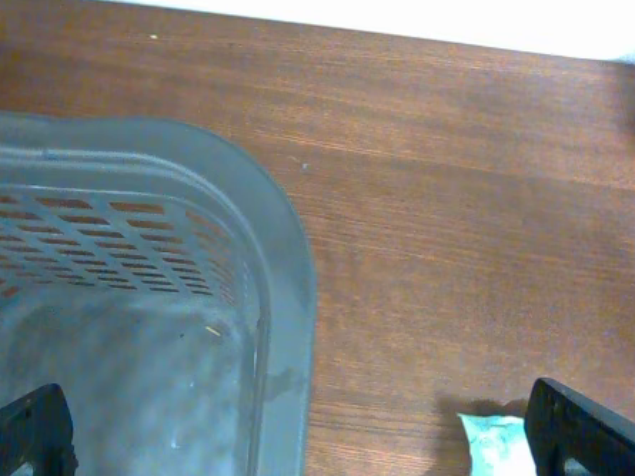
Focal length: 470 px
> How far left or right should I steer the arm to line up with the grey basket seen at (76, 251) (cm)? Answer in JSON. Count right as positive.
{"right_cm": -15.0}
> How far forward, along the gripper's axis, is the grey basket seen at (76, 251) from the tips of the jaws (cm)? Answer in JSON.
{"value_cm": 20.4}
